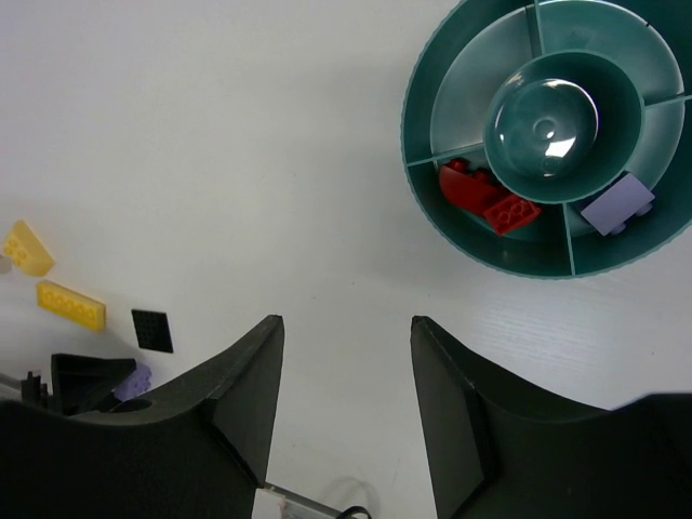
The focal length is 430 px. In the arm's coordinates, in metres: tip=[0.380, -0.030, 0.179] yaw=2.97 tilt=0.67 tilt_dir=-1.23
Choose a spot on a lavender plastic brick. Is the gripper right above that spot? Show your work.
Lavender plastic brick: at (625, 200)
Going straight down, the gripper lands at: (440, 226)
Offset right in the image ≈ 0.107 m
Offset up in the image ≈ 0.032 m
Image right, in the arm's axes = (cos(yaw), sin(yaw)) = (cos(2.97), sin(2.97)) = (-0.985, 0.171)
Image up, in the arm's axes = (-sin(yaw), cos(yaw)) = (-0.171, -0.985)
Move = offset right * image right + offset up * image up = 0.107 * (-0.985, 0.171) + 0.032 * (-0.171, -0.985) = (-0.111, -0.013) m
Target = tip + move = (0.380, -0.030) + (-0.111, -0.013) = (0.269, -0.043) m
Length of the move = sqrt((-0.111)^2 + (-0.013)^2) = 0.112 m
Lined up (within 0.02 m)? 0.112 >= 0.02, so no
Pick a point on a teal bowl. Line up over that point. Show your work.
Teal bowl: at (566, 119)
Going straight down, the gripper lands at: (440, 226)
Offset right in the image ≈ 0.075 m
Offset up in the image ≈ 0.075 m
Image right, in the arm's axes = (cos(yaw), sin(yaw)) = (cos(2.97), sin(2.97)) = (-0.985, 0.171)
Image up, in the arm's axes = (-sin(yaw), cos(yaw)) = (-0.171, -0.985)
Move = offset right * image right + offset up * image up = 0.075 * (-0.985, 0.171) + 0.075 * (-0.171, -0.985) = (-0.087, -0.061) m
Target = tip + move = (0.380, -0.030) + (-0.087, -0.061) = (0.293, -0.091) m
Length of the move = sqrt((-0.087)^2 + (-0.061)^2) = 0.106 m
Lined up to begin with (within 0.02 m)? 0.106 >= 0.02, so no
